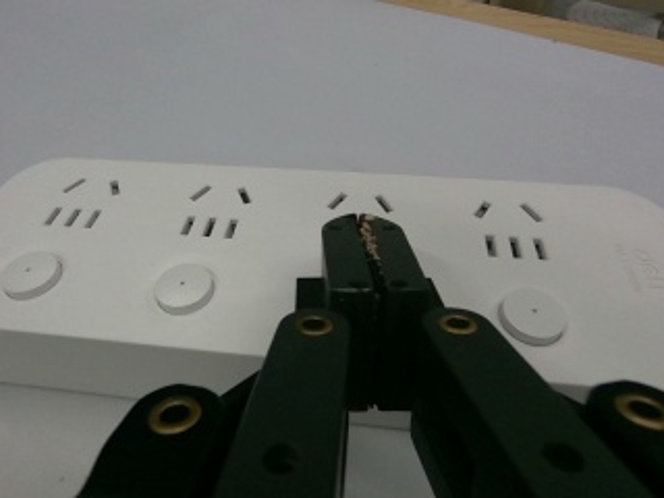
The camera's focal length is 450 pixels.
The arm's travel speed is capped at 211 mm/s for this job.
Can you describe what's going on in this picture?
A black gripper with brass-coloured rings at its joints reaches in from the bottom of the view. Beyond it, a white power strip with slotted sockets and round buttons lies on a pale surface. A bit of light wood-coloured edge shows at the top right.
How much farther than the point at (x=86, y=459) is the point at (x=422, y=71) from the camera? In cm, please.
15.9 cm farther.
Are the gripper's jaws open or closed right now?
Closed, or very nearly so
Less than 20 cm from the camera: is that where the strip seen at (x=191, y=208) is?
yes
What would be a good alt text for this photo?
A black robotic gripper in front of a white power strip on a pale surface.
i need the depth for the point at (x=90, y=171)
In cm, please.
The depth is 14.5 cm.
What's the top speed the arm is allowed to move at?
211 mm/s
